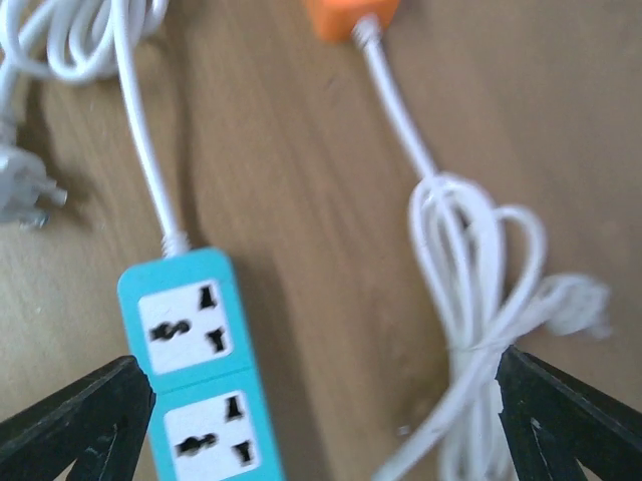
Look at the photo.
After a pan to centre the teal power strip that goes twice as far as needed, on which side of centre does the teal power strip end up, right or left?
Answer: Right
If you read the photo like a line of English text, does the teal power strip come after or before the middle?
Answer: Before
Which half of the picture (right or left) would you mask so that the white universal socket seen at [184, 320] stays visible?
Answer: Right
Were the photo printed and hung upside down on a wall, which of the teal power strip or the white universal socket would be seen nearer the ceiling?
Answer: The teal power strip
